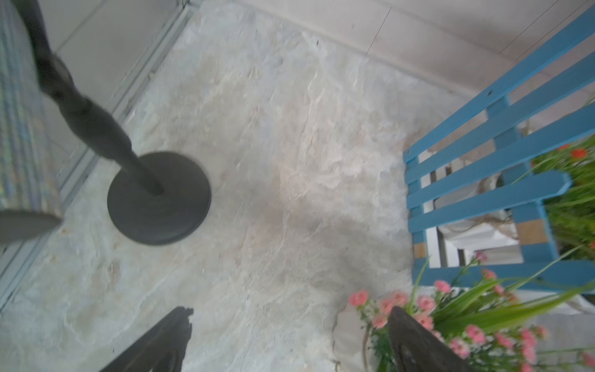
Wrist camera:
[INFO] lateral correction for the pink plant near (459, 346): right: 4.3 inches
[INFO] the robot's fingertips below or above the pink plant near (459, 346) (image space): above
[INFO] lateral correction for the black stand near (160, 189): left: 6.1 inches
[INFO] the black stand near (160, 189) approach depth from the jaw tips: 6.2 inches
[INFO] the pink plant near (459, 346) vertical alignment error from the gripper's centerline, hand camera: down: 2.2 inches
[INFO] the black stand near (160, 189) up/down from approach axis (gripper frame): down: 0.8 inches
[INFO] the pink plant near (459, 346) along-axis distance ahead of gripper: 0.6 inches
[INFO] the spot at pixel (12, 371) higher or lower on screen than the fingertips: lower
